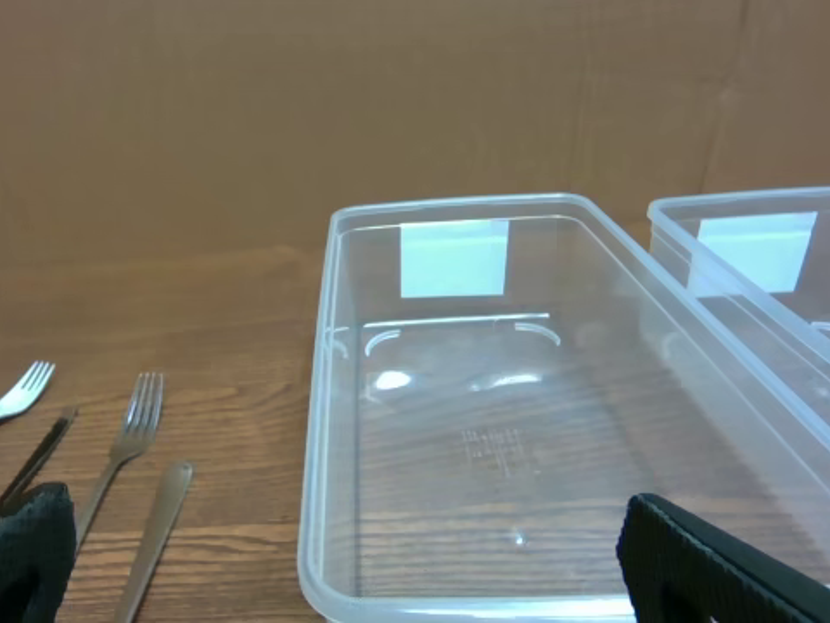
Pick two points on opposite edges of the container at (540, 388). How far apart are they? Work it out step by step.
True size ≈ 18.8 cm
Edge pixels: (311, 409), (807, 406)
Apparent size = √((807 - 311)² + (409 - 406)²) = 496 px
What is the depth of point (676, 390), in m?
0.36
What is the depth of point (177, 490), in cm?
32.1
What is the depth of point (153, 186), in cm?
58.2
